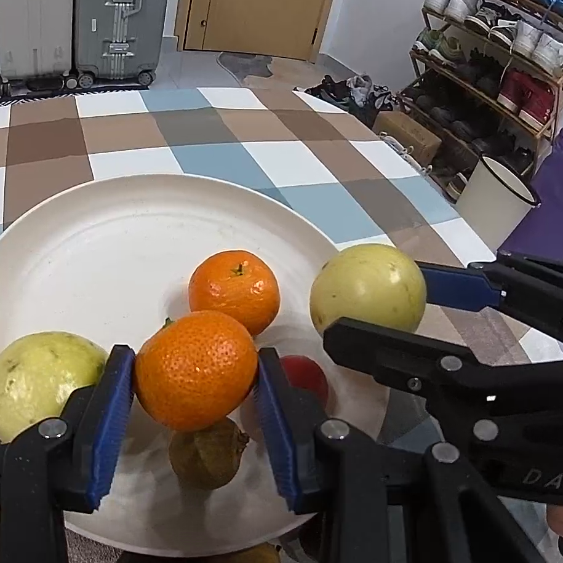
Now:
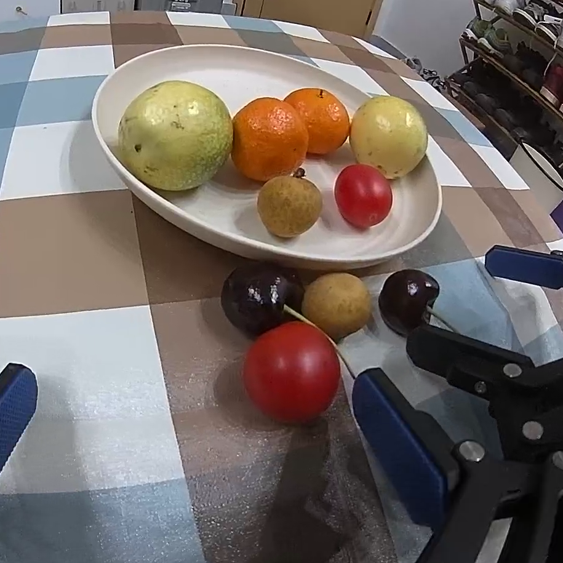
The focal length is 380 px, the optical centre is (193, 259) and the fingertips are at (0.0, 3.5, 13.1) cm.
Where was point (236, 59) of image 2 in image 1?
[136, 195]
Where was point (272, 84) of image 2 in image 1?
[184, 227]
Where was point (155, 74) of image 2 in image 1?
[43, 236]
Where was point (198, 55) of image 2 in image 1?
[95, 195]
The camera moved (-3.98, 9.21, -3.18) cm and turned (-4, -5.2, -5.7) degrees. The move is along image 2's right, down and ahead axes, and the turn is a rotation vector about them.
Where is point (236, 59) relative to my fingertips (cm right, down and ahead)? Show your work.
Same point in image 1: (136, 195)
Lens distortion: too large to triangulate
Depth by eye ≈ 26.0 cm
Right of the camera ≈ 3.3 cm
Down from the camera ≈ -15.3 cm
From the fingertips = (right, down, depth) - fingertips = (3.3, -15.3, 26.0) - (0.0, 3.5, 13.1) = (3.3, -18.8, 12.9) cm
Between the fingers? no
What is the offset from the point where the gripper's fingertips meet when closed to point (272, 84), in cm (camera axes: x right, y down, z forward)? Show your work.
Same point in image 1: (184, 227)
Lens distortion: too large to triangulate
Depth by eye ≈ 26.4 cm
Right of the camera ≈ 6.1 cm
Down from the camera ≈ -13.3 cm
From the fingertips = (right, down, depth) - fingertips = (6.1, -13.3, 26.4) - (0.0, 3.5, 13.1) = (6.1, -16.8, 13.3) cm
Between the fingers? no
